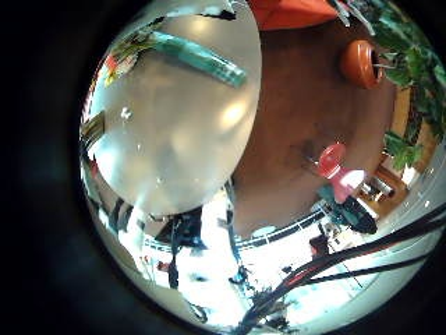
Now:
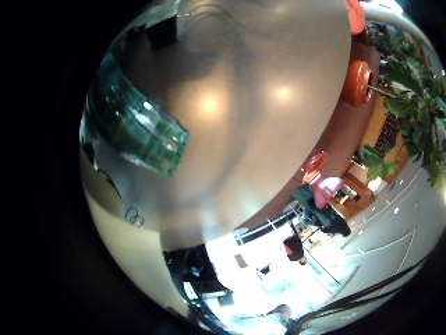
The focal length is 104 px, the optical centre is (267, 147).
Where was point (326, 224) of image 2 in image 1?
[353, 222]
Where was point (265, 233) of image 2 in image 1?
[291, 233]
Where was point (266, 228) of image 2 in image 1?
[293, 228]
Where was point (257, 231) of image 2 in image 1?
[283, 230]
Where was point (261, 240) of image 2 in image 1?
[286, 240]
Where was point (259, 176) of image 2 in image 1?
[210, 146]
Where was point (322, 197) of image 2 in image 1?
[340, 191]
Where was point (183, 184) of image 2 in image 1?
[176, 148]
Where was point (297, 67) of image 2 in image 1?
[206, 89]
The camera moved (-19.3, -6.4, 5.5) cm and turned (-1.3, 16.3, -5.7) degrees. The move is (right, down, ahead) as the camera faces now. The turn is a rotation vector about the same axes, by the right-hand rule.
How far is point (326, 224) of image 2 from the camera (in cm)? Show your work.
In image 1: (353, 222)
Lens distortion: too large to triangulate
Depth by eye ≈ 158.9 cm
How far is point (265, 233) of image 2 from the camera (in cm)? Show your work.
In image 1: (291, 233)
Lens distortion: too large to triangulate
Depth by eye ≈ 245.6 cm
